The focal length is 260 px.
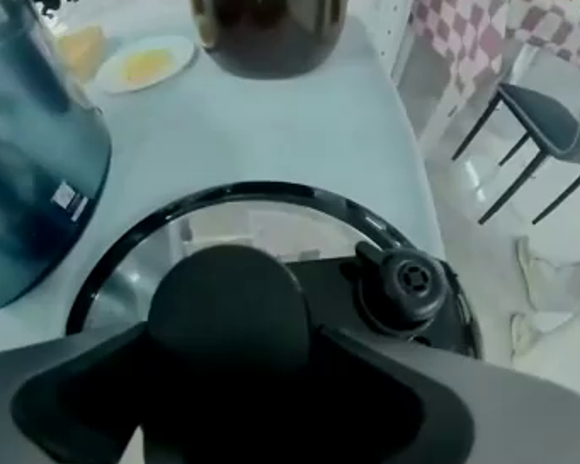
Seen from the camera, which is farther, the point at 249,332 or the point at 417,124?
the point at 417,124

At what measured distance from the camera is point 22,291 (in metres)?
0.129

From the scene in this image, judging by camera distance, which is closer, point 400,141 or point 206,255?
point 206,255

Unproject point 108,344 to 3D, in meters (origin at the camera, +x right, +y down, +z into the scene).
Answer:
(-0.062, 0.042, 0.074)

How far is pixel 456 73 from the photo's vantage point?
27.71 inches

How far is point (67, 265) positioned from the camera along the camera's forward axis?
0.162 m

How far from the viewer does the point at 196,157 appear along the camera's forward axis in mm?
219

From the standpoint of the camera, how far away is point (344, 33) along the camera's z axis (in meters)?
0.336

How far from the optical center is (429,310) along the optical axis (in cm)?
10.7

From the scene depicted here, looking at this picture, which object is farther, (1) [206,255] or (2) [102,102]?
(2) [102,102]

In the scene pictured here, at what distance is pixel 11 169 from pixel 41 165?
0.074 ft

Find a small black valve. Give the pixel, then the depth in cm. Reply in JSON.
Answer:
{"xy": [409, 279], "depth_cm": 12.8}

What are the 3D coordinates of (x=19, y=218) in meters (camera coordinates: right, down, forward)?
(-0.168, -0.004, 0.107)

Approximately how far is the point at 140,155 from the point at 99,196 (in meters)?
0.062

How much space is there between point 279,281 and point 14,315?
233mm

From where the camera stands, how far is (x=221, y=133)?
0.234 meters

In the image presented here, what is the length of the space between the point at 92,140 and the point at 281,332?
210 millimetres

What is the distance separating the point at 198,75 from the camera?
27.6 centimetres
